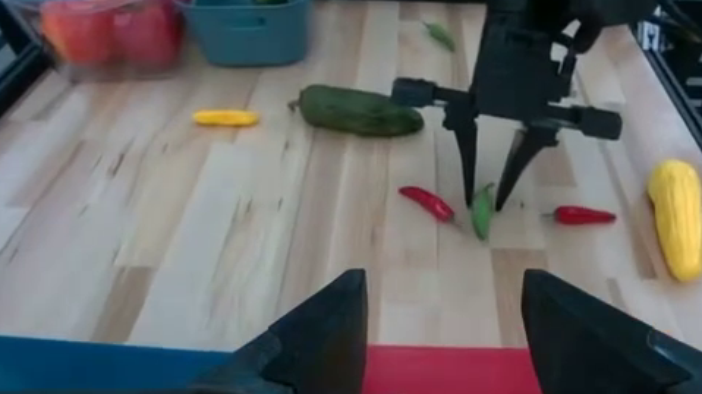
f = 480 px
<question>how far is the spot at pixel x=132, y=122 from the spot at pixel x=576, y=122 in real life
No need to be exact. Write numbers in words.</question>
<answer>forty-three centimetres</answer>
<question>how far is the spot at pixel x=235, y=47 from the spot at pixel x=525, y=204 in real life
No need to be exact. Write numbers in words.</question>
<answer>thirty-six centimetres</answer>
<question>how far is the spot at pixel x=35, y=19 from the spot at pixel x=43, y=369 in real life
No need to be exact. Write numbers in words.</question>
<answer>forty centimetres</answer>
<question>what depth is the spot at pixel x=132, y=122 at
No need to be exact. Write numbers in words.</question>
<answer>fifty-one centimetres</answer>
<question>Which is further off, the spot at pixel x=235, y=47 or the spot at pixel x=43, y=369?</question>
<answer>the spot at pixel x=235, y=47</answer>
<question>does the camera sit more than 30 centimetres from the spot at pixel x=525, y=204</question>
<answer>yes</answer>
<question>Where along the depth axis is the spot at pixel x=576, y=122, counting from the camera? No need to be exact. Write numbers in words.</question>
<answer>thirty-five centimetres</answer>
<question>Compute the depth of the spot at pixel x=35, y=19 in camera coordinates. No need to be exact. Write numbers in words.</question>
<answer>fifty-three centimetres</answer>
